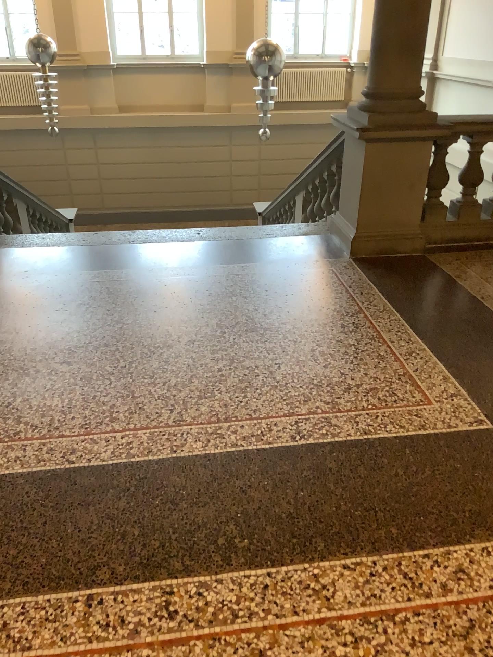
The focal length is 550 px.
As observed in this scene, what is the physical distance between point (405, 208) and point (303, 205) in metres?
1.09

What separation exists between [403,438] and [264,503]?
0.67 meters

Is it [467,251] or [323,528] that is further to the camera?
[467,251]

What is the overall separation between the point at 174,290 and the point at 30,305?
0.87 metres

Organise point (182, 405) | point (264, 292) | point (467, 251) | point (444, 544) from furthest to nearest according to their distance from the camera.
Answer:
1. point (467, 251)
2. point (264, 292)
3. point (182, 405)
4. point (444, 544)

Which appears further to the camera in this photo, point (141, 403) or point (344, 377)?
point (344, 377)

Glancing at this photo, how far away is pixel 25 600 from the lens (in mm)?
1571

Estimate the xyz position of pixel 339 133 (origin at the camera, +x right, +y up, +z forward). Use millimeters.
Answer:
(695, 1398, 4055)

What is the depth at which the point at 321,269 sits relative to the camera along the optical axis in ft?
12.4

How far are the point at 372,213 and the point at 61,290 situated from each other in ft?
7.27

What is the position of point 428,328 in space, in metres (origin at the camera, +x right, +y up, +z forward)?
(1.02, -0.04, 3.03)

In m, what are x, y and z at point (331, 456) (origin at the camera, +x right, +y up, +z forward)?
(0.33, -0.52, 2.11)

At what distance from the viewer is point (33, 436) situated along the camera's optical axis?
2211 mm

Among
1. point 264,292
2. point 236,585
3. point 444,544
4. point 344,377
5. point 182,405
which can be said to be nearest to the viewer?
point 236,585

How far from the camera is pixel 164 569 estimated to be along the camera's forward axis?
1.66m

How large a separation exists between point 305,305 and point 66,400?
1514mm

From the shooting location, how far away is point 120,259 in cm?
400

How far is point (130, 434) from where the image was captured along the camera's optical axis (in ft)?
7.31

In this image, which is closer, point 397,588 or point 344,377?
point 397,588

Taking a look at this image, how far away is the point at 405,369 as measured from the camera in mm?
2660

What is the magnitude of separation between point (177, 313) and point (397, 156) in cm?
190

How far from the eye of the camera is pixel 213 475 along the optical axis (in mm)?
2021

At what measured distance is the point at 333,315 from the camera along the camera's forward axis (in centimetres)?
317
